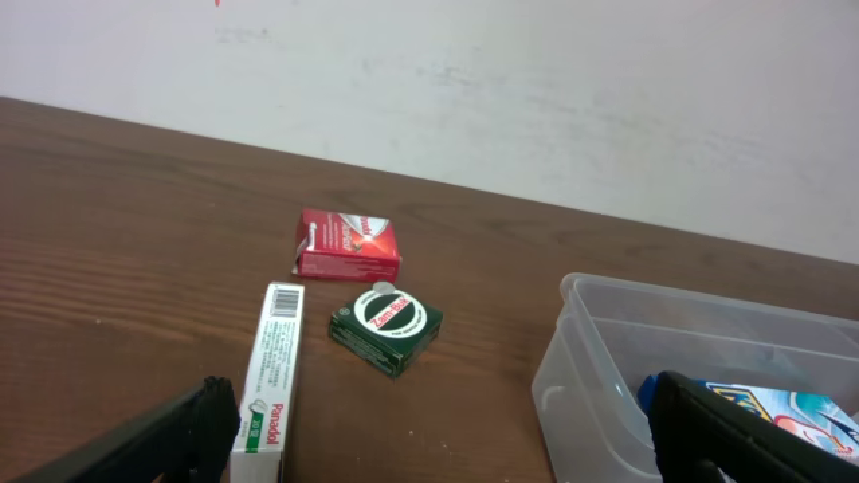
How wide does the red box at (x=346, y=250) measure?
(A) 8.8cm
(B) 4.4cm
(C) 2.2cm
A
